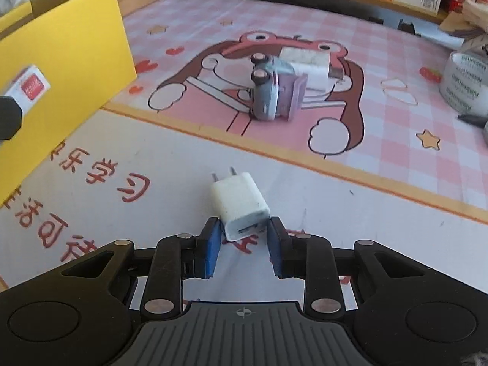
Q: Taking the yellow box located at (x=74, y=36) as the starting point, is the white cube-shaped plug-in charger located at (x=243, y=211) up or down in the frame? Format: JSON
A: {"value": "down"}
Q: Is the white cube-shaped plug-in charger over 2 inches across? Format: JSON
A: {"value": false}
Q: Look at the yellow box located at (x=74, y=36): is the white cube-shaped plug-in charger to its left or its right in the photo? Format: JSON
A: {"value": "right"}
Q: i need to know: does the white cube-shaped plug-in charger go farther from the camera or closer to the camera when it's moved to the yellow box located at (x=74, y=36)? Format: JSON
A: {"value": "farther"}
